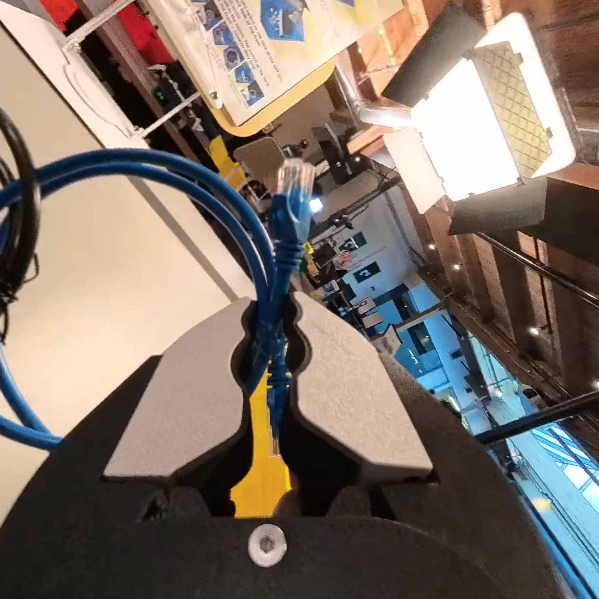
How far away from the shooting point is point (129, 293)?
0.336 metres

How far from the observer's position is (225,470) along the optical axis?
0.067 m

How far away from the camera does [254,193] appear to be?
7.547 ft

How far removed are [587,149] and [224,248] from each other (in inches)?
99.08

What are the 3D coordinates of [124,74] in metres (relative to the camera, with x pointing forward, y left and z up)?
(1.494, 0.815, 1.019)

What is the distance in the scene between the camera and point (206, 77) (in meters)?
0.516

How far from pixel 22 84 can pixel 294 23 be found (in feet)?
1.313

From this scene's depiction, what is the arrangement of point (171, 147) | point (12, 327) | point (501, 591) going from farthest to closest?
point (171, 147) > point (12, 327) > point (501, 591)

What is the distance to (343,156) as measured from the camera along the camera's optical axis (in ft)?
5.559

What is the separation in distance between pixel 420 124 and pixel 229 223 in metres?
0.700

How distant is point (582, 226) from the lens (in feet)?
8.311

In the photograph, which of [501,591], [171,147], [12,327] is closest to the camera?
[501,591]

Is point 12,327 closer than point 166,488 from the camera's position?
No

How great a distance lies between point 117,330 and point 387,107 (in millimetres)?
6034

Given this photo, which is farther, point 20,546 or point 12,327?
point 12,327

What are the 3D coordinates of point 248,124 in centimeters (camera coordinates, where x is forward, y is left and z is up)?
(56.9, 9.2, 29.6)

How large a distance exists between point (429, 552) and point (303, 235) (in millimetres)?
100

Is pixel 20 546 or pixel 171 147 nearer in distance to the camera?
pixel 20 546

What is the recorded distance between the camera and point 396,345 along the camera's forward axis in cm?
318.9

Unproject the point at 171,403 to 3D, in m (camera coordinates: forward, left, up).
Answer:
(0.075, 0.032, -0.026)

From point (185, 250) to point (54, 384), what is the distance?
34.7cm

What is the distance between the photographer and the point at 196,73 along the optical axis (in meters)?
0.519

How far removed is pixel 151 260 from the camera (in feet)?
1.346
